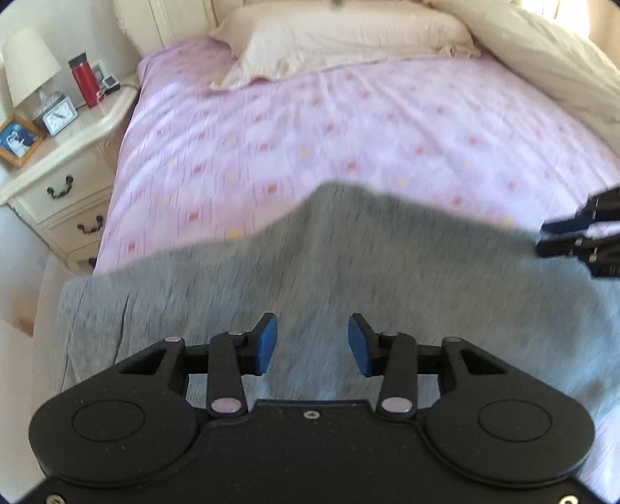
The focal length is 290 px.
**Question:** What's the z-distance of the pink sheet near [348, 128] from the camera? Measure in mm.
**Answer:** roughly 341 mm

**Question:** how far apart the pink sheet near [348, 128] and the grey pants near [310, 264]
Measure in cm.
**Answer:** roughly 21.7 cm

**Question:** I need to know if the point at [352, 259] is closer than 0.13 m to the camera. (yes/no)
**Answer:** no

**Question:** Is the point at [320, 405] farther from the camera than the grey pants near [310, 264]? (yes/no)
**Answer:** no

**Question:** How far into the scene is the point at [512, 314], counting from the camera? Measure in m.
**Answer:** roughly 0.182 m

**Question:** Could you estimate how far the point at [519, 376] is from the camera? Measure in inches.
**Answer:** roughly 2.4 in

